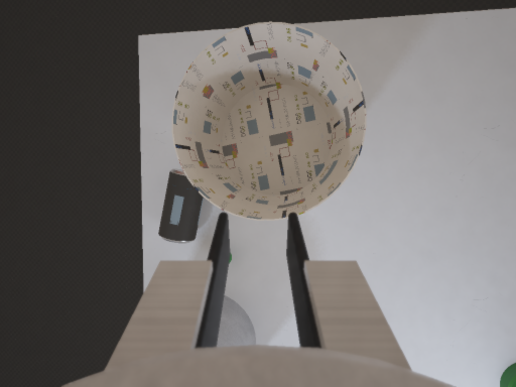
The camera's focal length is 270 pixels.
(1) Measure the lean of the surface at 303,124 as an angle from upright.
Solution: about 90°
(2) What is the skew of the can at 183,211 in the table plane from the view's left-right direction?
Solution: about 78°
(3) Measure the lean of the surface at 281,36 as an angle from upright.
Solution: about 6°
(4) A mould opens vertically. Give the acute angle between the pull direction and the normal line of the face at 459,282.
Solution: about 0°
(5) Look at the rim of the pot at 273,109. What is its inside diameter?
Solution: about 23 centimeters
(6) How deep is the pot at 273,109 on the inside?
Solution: about 16 centimeters
